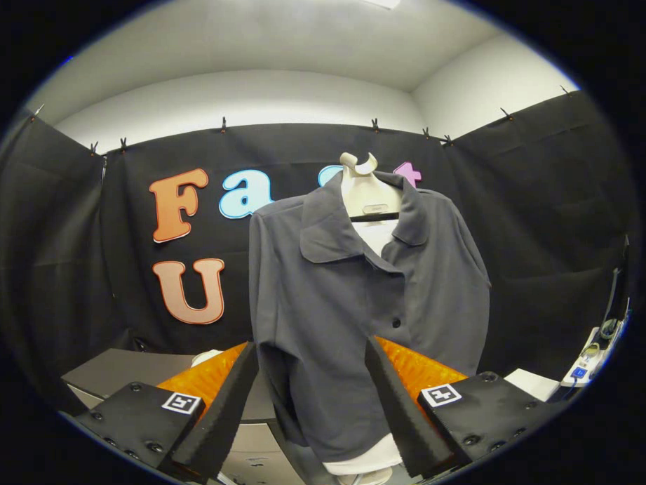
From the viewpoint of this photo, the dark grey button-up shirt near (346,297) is 343 millimeters away.
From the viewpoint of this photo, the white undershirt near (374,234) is 371 millimeters away.
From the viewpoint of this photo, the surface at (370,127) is 1198 millimeters away.
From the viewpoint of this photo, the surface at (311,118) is 1321 millimeters away.
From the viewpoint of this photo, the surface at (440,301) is 372 millimeters away.
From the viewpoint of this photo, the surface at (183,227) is 887 millimeters away.
